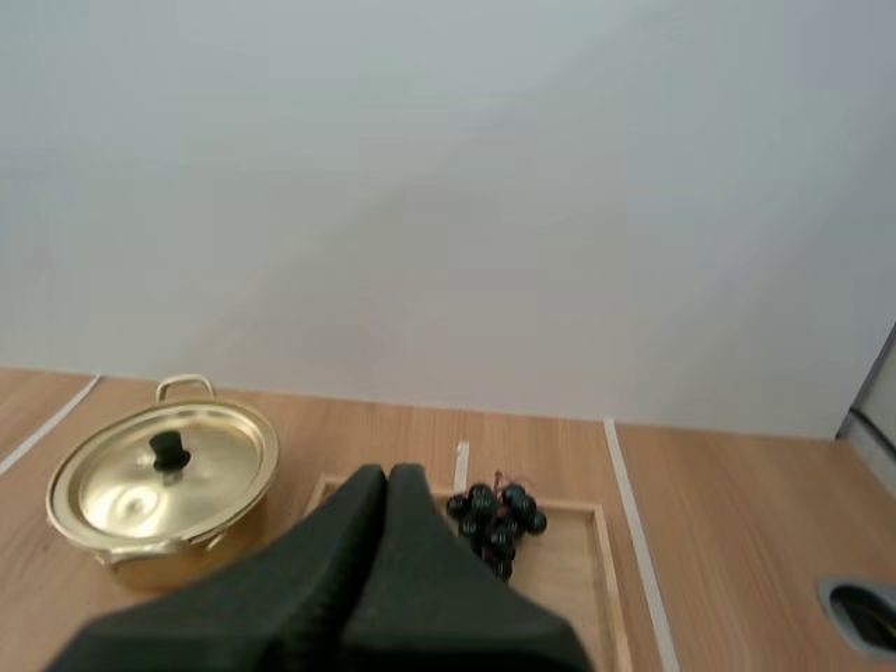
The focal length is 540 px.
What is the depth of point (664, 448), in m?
0.587
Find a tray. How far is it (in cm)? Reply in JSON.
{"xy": [564, 570], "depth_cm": 44.4}
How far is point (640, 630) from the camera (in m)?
0.408
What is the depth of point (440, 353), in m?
0.600
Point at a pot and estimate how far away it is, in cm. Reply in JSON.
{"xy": [160, 493], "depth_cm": 41.0}
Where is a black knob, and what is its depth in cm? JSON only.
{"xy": [165, 444], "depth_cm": 41.9}
